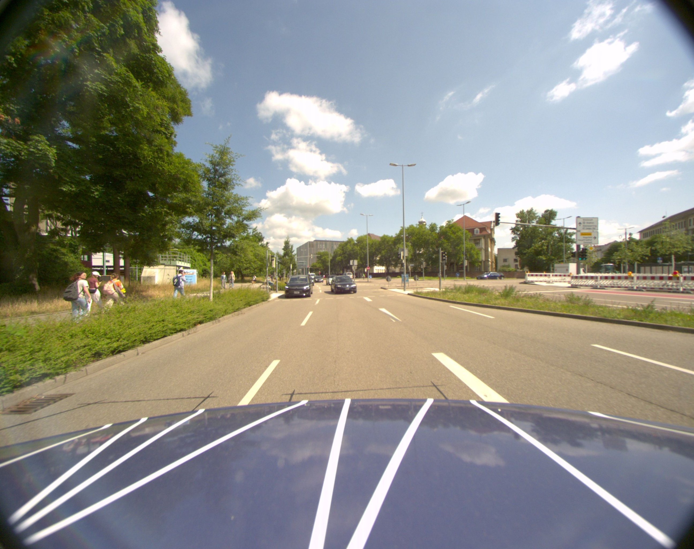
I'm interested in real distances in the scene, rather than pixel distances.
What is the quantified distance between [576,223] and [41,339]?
99.8ft

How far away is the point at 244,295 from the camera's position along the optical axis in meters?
11.9

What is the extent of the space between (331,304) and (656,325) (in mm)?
11451

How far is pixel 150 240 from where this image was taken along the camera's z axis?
12.4 meters

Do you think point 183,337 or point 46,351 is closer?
point 46,351

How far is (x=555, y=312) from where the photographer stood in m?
7.99

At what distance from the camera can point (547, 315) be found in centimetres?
802

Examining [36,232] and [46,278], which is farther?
[46,278]

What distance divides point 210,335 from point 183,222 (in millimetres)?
4993

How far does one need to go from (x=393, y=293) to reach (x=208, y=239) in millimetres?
13369

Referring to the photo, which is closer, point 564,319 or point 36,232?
point 564,319

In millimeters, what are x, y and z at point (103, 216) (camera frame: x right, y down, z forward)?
(-11253, -2776, 11187)

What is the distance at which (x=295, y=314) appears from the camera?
34.6ft

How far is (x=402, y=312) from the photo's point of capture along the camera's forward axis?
1003 centimetres

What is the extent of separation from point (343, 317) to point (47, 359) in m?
7.27

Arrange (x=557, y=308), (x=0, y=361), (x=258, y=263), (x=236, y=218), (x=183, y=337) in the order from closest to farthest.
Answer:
(x=0, y=361) → (x=183, y=337) → (x=557, y=308) → (x=236, y=218) → (x=258, y=263)

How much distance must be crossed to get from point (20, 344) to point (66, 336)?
98 centimetres

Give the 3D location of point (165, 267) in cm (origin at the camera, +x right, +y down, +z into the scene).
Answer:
(-1696, -85, 2259)

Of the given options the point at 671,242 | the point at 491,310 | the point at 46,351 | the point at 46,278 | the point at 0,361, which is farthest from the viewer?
the point at 671,242

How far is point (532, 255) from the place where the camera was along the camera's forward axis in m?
73.4

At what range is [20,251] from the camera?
13078 millimetres

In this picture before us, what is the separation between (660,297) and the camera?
1236 cm

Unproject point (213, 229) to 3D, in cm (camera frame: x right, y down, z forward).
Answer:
(-506, -180, 913)
